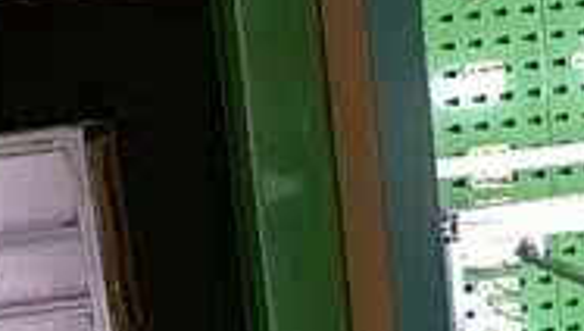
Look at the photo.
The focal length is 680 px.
**Estimate depth: the spot at column 39, row 126.**
Close to 1.22 m.

**Distance of the spot at column 316, row 64 from camera < 0.2 m?**
No

**Compare the depth of the spot at column 89, row 298 and the spot at column 192, row 160; which is closer to the camera?**
Looks like the spot at column 89, row 298.

**how far away is the spot at column 360, row 60 from the camera in this shot**
0.44 m, roughly.

**distance from camera to the spot at column 441, row 129?**
Roughly 1.28 m from the viewpoint.

**The spot at column 89, row 70 — depth?**
That's 1.23 m.

**What's the length of the vector from the spot at column 360, row 60 to the spot at column 89, row 298?**
Roughly 0.57 m.

